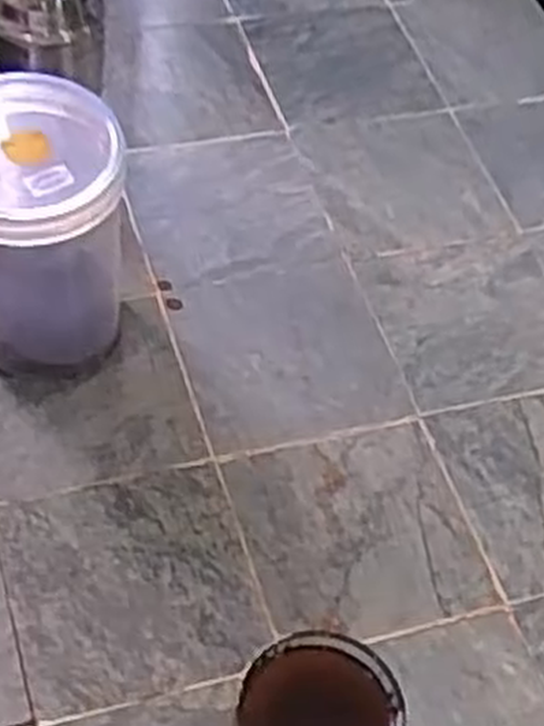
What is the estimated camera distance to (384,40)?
103.5cm

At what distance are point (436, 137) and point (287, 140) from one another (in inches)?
5.26

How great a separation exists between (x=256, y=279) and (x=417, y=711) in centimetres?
35.3

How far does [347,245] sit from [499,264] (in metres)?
0.12

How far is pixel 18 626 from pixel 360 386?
0.29 metres

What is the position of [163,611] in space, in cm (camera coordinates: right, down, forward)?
(-6.6, 15.2, 64.1)

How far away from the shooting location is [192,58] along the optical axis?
96.8 centimetres

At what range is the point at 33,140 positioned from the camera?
2.124ft

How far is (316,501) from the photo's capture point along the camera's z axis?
702 mm

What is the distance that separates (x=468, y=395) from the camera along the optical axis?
2.560ft

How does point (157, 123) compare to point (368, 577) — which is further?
point (157, 123)

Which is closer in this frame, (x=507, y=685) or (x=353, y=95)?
(x=507, y=685)

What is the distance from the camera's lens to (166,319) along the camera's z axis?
788mm

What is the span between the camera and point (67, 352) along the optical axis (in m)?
0.74

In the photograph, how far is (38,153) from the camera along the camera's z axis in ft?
2.13

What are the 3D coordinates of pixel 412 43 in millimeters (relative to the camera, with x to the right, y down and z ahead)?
(129, -293, 1036)

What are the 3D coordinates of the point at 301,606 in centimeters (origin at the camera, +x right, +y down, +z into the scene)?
(1.8, 15.1, 65.4)

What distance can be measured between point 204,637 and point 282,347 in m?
0.23

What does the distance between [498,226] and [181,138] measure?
10.54 inches

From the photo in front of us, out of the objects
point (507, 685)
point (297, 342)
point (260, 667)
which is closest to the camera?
point (260, 667)

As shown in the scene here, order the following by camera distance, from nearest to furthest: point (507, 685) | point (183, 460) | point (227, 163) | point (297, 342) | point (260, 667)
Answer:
1. point (260, 667)
2. point (507, 685)
3. point (183, 460)
4. point (297, 342)
5. point (227, 163)

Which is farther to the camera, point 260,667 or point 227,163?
point 227,163

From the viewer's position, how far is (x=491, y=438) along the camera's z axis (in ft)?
2.47
